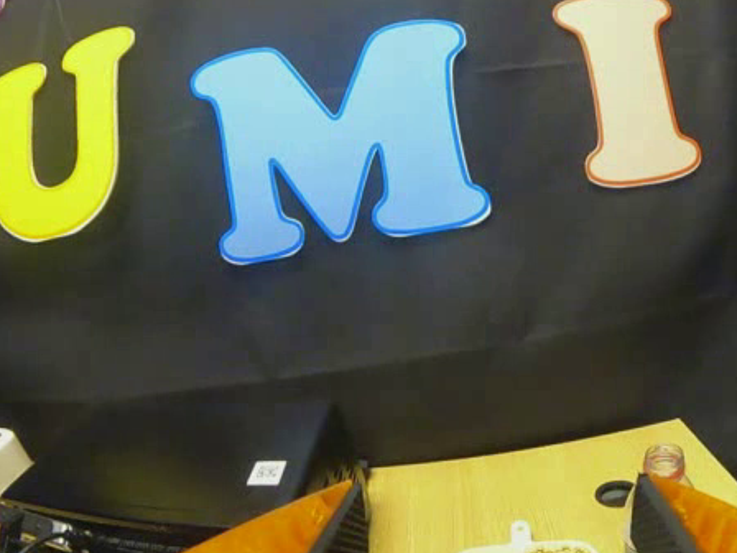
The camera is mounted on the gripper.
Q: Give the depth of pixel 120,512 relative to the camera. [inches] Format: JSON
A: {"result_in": 14.7}
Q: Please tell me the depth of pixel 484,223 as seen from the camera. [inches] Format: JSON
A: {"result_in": 25.0}
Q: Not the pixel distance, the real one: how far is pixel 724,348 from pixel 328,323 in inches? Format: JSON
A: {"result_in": 21.6}
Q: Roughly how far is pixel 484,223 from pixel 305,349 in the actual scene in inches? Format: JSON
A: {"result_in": 11.5}
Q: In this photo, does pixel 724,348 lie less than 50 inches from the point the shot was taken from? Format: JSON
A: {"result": true}
